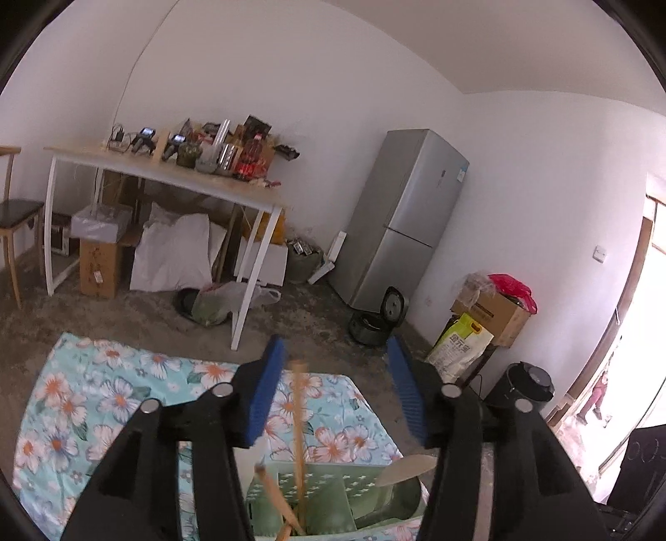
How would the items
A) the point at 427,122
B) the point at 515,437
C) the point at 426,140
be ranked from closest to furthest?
the point at 515,437
the point at 426,140
the point at 427,122

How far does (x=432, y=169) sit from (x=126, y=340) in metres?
2.297

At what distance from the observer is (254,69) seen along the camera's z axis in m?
1.513

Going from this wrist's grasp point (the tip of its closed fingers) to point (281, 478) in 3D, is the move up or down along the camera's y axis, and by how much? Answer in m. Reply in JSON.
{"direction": "down", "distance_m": 0.126}

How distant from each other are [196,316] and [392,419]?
1.139 m

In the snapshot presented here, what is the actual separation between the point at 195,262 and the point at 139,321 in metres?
0.520

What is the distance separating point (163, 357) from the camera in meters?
0.318

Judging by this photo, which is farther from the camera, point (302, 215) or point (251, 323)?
point (302, 215)

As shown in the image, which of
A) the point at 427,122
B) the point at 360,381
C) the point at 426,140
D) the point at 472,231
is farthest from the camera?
the point at 427,122

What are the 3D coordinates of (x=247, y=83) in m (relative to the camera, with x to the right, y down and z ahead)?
(-0.701, -1.626, 1.554)

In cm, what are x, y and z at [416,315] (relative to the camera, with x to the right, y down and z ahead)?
(78.7, 32.7, 230.1)

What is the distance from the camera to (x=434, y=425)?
70mm

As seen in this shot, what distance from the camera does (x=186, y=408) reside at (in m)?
0.070

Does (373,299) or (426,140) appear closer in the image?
(426,140)

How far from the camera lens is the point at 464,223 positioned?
2.008m

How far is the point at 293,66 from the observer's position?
5.273 feet

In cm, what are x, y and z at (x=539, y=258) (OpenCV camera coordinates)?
(146.6, -15.8, 137.8)

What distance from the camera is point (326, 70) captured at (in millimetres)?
1715

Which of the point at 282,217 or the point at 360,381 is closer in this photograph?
the point at 360,381

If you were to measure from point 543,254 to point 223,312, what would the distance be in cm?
208.5

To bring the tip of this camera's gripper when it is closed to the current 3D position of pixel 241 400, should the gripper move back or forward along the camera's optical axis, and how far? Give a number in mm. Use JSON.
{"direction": "back", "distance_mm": 53}

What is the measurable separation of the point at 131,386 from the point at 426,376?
360 mm

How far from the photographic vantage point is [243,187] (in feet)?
3.408

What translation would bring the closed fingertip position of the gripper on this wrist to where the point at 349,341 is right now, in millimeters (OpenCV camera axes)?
(114, 380, 1562)

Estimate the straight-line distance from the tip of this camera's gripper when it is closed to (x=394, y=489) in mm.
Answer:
144

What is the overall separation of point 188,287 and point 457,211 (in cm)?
224.3

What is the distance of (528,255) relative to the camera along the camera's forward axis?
57.46 inches
